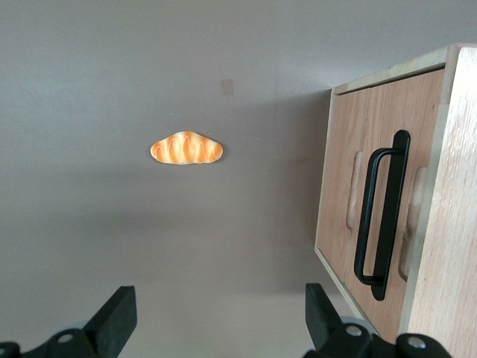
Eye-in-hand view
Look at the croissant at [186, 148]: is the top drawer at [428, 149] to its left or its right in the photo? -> Right
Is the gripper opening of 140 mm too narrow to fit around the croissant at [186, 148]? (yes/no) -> No
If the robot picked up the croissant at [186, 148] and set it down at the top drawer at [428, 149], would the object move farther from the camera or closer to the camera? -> Closer
